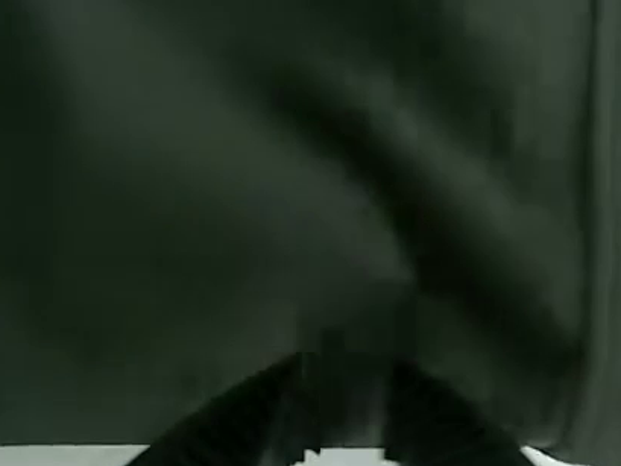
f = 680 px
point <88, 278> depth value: 18.6 centimetres.
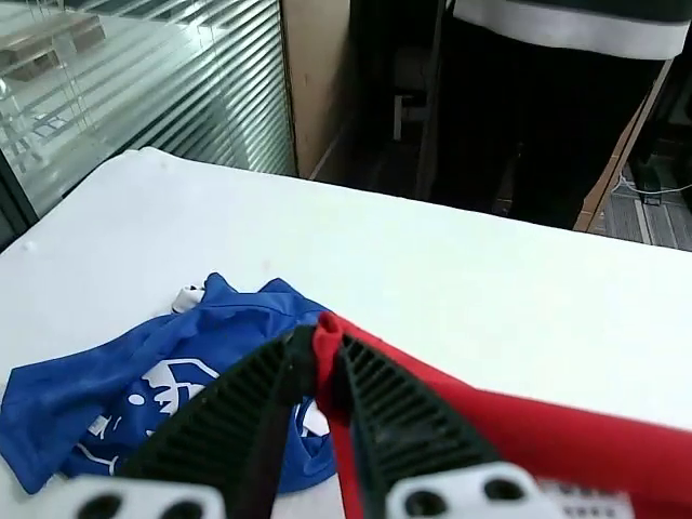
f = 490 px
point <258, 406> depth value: 9.8 centimetres.
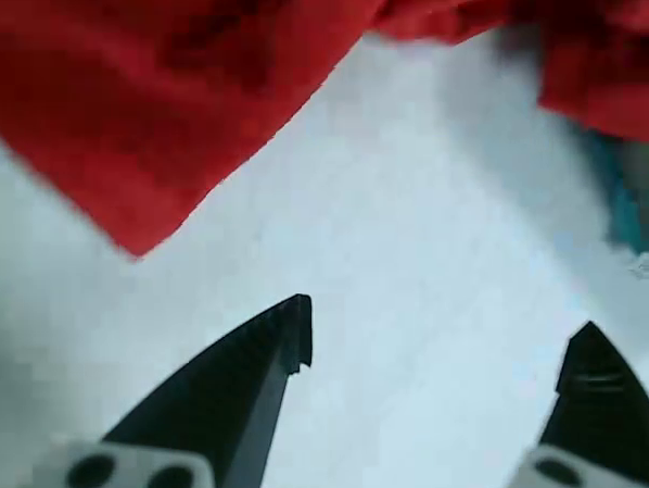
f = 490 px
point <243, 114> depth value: 17.0 centimetres.
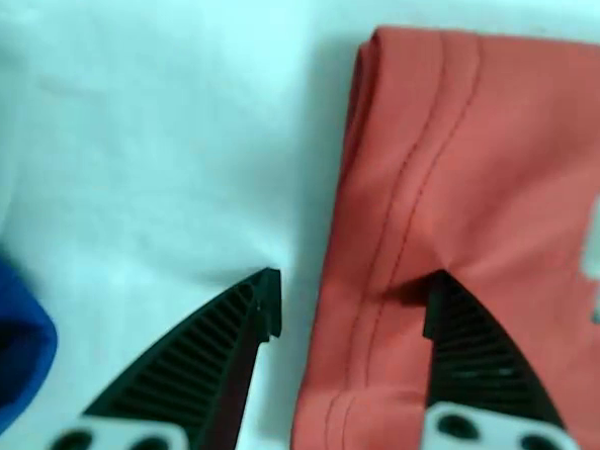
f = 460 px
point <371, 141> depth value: 10.9 centimetres.
